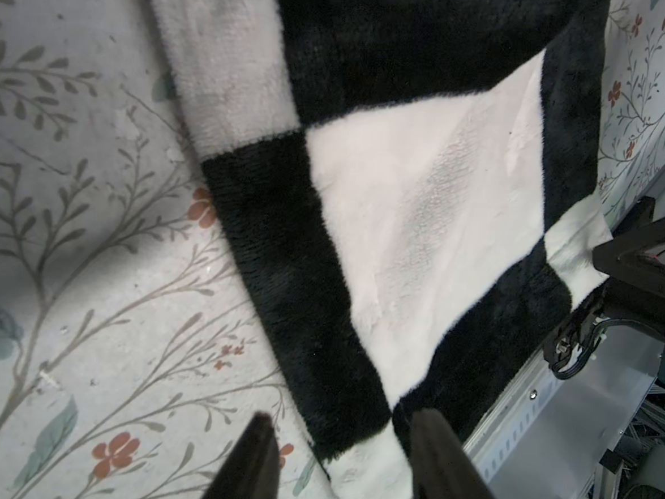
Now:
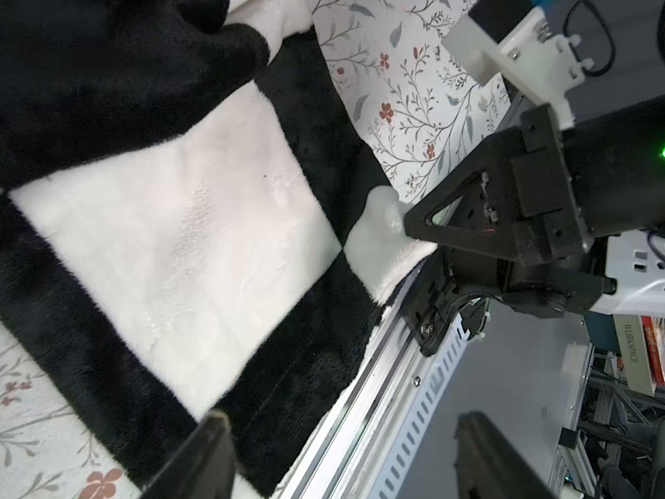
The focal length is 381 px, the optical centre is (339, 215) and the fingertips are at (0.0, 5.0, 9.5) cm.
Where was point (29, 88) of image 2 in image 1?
out of view
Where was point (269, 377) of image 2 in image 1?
[446, 367]
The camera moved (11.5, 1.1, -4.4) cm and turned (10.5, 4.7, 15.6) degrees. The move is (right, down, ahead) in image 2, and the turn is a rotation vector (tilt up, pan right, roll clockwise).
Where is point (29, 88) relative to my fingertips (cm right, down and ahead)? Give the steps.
Match in image 1: out of view, so can't triangulate
Estimated depth ≈ 16.1 cm
Right of the camera ≈ -13.2 cm
Down from the camera ≈ -5.1 cm
From the fingertips = (right, down, depth) - fingertips = (-13.2, -5.1, 16.1) - (0.0, 5.0, 9.5) = (-13.2, -10.1, 6.6) cm
Between the fingers? no
